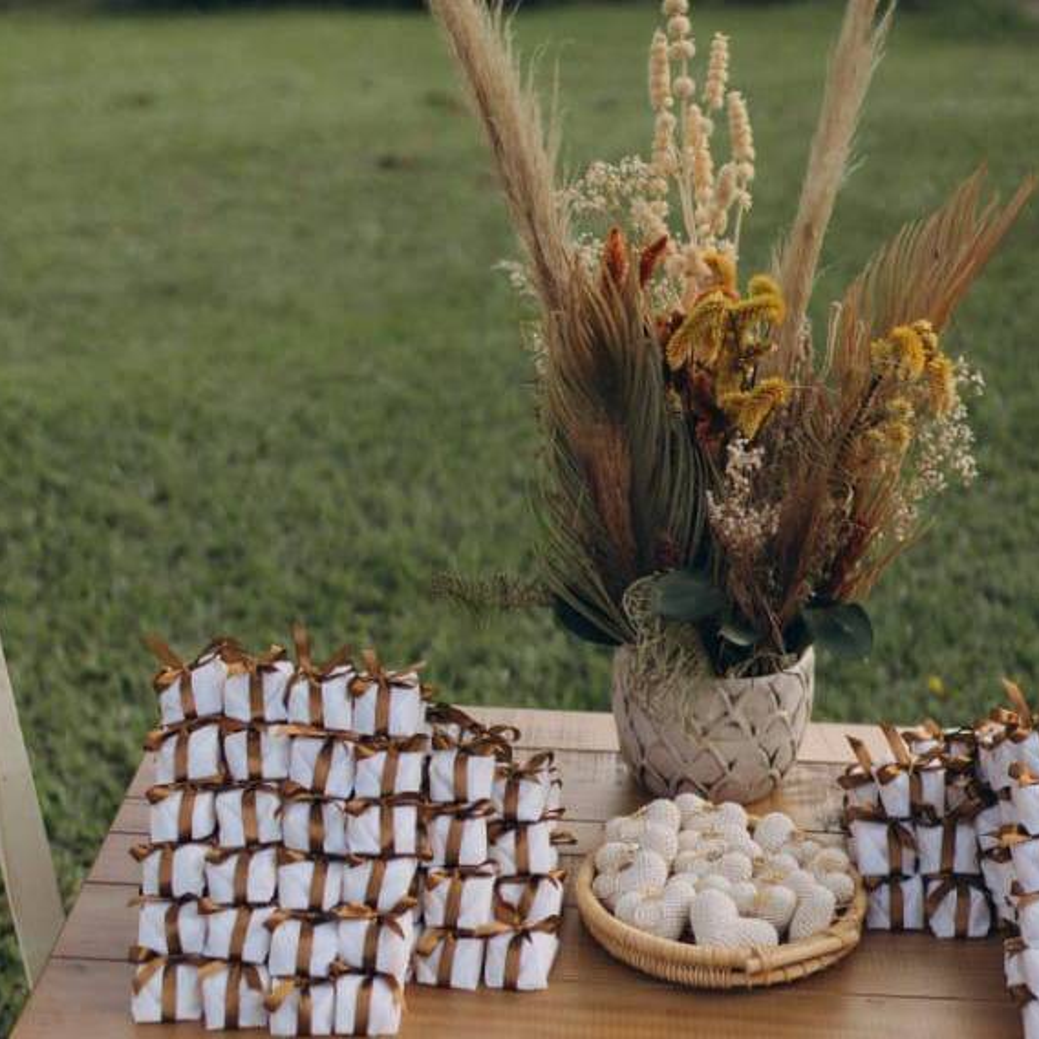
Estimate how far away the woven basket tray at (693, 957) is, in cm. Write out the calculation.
Opposite edges: (574, 904), (863, 935)
Physical size ≈ 29.9 cm
Size in pixels = √((863 - 574)² + (935 - 904)²) = 291 px
Focal length ≈ 1680 px
Distance = focal length · physical size / size in pixels = 1680 · 29.9 / 291 = 172.6 cm
